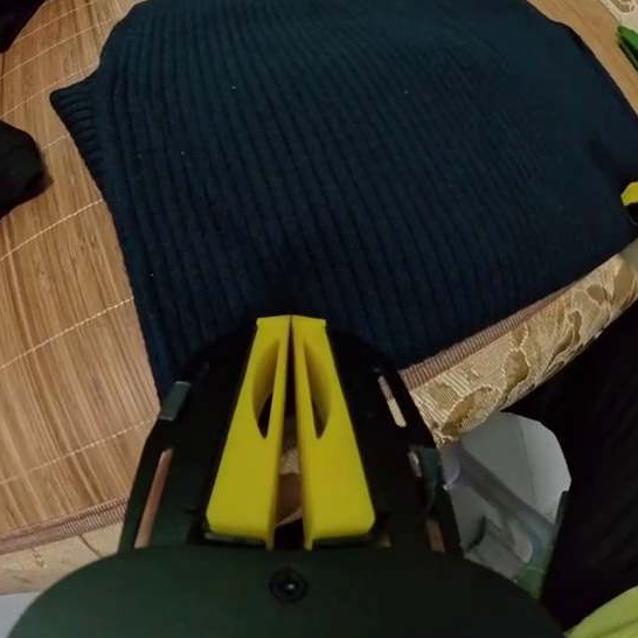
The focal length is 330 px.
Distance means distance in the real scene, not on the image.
Input: What's the length of the vector from point x=369, y=131 to point x=365, y=92? A rough figure will do. Tell me briefly.
Output: As the crow flies, point x=369, y=131 to point x=365, y=92 is 37 mm.
Input: dist point x=177, y=360 to point x=381, y=194? A rough figure will do. Tell me briefly.
Output: Point x=177, y=360 and point x=381, y=194 sit about 156 mm from each other.
Input: From where this photo was taken, how far away is point x=177, y=360? A rough figure will do. Tell me briefly.
Output: The camera depth at point x=177, y=360 is 172 mm.
Input: Distance from point x=63, y=247 to point x=477, y=192? A rough figure will do. Tell me briefly.
Output: Point x=477, y=192 and point x=63, y=247 are 294 mm apart.
Input: how far away is point x=369, y=131 from the camera in this shot
A rough figure will do. Use a full sentence.
Output: Relative to the camera, point x=369, y=131 sits at a depth of 200 mm.
Input: Depth reading at point x=477, y=192? A rough figure will do. Use a full sentence.
Output: From the viewpoint of this photo, point x=477, y=192 is 207 mm away.
Input: What depth would a depth sensor at the camera report for point x=259, y=265? A rough figure will do. Tell me briefly.
Output: Point x=259, y=265 lies at roughly 184 mm from the camera.
